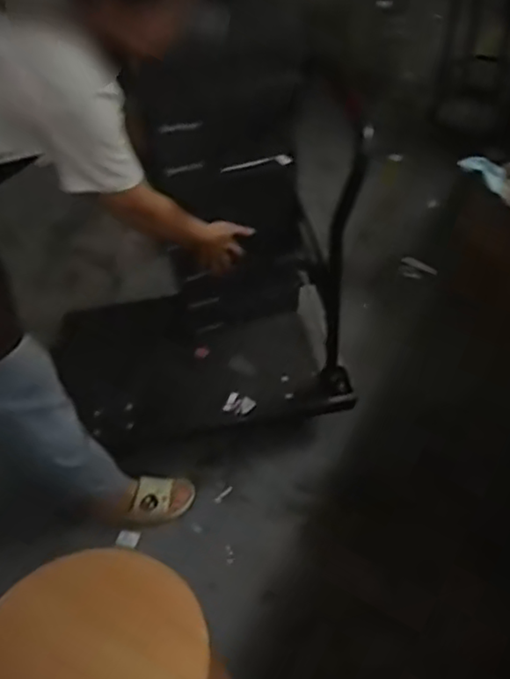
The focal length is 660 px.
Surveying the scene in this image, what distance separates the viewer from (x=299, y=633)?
1.549 meters

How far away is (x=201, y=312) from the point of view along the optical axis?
5.337 ft

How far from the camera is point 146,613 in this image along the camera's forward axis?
0.746 meters

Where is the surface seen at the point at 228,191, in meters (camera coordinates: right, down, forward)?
(-0.056, -0.317, 1.437)

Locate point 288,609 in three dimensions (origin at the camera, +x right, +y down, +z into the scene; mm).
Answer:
(80, 634, 1556)

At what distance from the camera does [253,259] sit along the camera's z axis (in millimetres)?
1552

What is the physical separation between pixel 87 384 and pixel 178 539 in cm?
40.7

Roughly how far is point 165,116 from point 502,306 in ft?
3.269

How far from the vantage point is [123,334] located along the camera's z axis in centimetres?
155.9

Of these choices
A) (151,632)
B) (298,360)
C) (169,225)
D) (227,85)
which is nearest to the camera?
(151,632)

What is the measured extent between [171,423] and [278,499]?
1.051 ft

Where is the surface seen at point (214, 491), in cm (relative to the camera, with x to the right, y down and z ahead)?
(-9.3, 35.4, 155.4)

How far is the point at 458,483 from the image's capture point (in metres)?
1.663

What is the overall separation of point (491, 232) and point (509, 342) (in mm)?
301

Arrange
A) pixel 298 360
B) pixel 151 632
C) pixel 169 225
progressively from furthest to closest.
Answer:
pixel 298 360 → pixel 169 225 → pixel 151 632

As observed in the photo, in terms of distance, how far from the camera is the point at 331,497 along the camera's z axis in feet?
5.335

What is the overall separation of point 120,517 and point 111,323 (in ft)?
1.431

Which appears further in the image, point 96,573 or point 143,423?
point 143,423

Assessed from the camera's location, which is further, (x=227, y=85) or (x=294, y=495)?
(x=294, y=495)

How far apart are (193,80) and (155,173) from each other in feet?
0.670

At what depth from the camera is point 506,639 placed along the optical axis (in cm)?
85.0

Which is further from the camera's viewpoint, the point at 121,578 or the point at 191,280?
the point at 191,280

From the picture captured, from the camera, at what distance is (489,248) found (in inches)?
68.90
